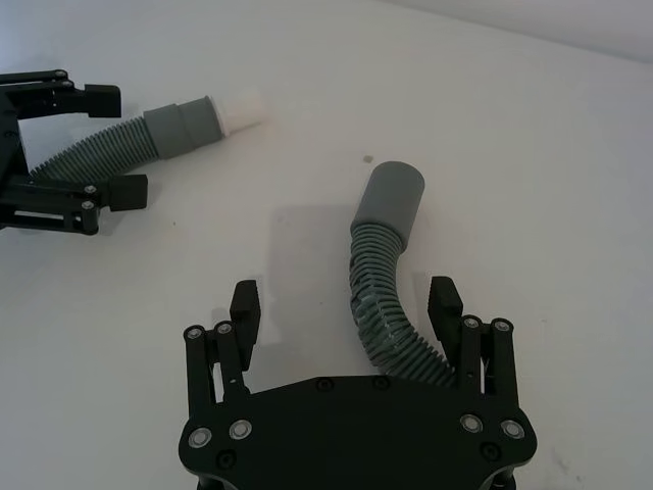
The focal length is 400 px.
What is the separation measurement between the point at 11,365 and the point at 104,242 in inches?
2.42

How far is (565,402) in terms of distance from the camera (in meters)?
0.15

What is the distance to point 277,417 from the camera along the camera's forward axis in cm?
10.5

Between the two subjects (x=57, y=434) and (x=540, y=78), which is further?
(x=540, y=78)

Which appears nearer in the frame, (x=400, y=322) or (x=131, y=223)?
(x=400, y=322)

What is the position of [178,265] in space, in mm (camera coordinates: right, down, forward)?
(-68, 9, 180)

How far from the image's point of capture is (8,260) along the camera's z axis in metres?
0.18

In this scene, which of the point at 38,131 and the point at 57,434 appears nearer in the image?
the point at 57,434

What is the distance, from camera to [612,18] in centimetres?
25.9

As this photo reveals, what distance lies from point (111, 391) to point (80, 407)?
1.3 cm

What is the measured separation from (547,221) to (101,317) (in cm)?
20.3

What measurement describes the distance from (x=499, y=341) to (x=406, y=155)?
0.10 meters

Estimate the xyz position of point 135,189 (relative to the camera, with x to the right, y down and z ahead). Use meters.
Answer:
(-0.089, -0.026, 0.183)

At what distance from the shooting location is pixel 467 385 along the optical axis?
12.9 centimetres

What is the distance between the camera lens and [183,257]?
7.18 inches

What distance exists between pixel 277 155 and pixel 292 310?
87 millimetres

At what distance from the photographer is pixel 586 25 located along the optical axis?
26.8cm

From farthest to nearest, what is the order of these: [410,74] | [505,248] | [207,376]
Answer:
[410,74]
[505,248]
[207,376]

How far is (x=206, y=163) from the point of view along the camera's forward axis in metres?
0.21

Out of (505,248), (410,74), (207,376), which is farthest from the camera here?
(410,74)

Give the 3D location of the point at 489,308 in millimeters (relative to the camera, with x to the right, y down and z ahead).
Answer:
(67, 27, 166)

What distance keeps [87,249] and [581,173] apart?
9.52 inches

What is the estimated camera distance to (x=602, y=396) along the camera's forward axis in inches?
5.86
